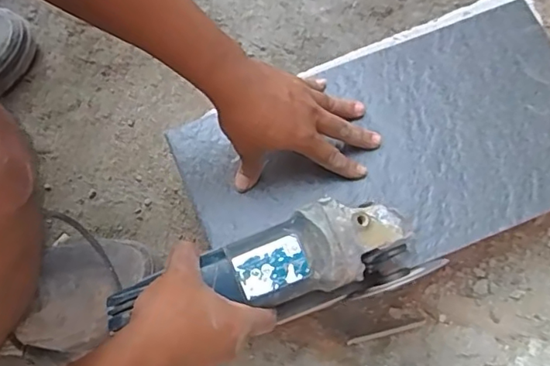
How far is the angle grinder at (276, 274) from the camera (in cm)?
47.8
